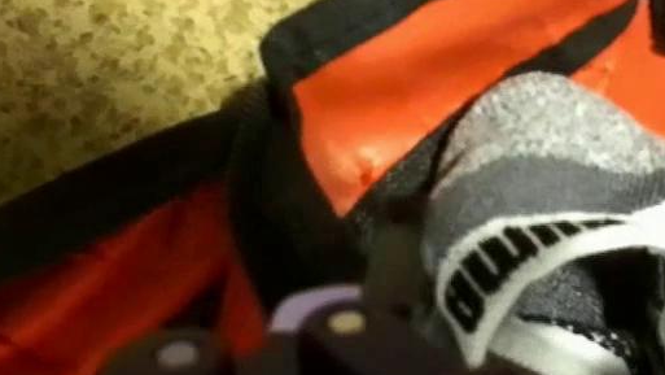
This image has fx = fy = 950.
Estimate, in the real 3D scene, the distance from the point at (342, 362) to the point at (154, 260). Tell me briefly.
Estimated: 135 mm.

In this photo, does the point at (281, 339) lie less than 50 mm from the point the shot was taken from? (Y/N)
N.

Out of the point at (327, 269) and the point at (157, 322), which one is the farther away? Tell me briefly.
The point at (157, 322), I'd say.

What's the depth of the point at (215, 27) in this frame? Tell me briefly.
260 mm, roughly.

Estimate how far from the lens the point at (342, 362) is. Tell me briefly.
110 mm or so.

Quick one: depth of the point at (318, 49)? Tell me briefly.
Maybe 187 mm.

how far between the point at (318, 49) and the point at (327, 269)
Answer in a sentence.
They're about 43 mm apart.

